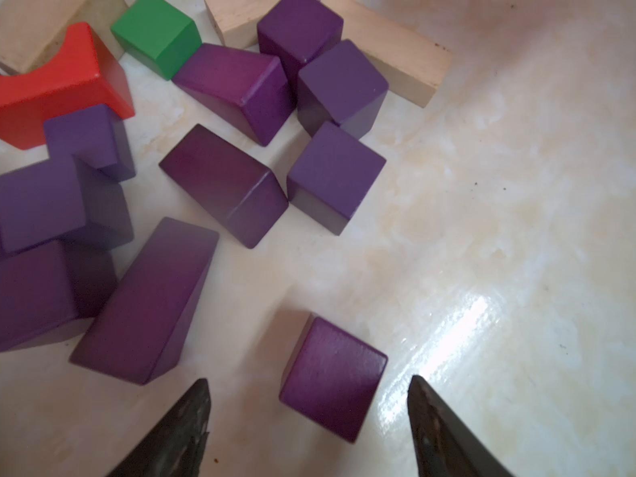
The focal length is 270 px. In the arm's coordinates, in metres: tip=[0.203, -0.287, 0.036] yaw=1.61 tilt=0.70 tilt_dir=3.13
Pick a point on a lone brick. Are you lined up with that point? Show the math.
Lone brick: at (331, 379)
Spot straight below the gripper: (306, 388)
Gap right in the image: about 0.008 m
Gap up in the image: about 0.004 m
Image right, in the arm's axes = (cos(yaw), sin(yaw)) = (cos(1.61), sin(1.61)) = (-0.039, 0.999)
Image up, in the arm's axes = (-sin(yaw), cos(yaw)) = (-0.999, -0.039)
Move = gap right * image right + gap up * image up = 0.008 * (-0.039, 0.999) + 0.004 * (-0.999, -0.039) = (-0.004, 0.008) m
New position = tip + move = (0.203, -0.287) + (-0.004, 0.008) = (0.199, -0.279) m
Length of the move = sqrt((-0.004)^2 + 0.008^2) = 0.009 m
Lined up (within 0.02 m)? 0.009 < 0.02, so yes
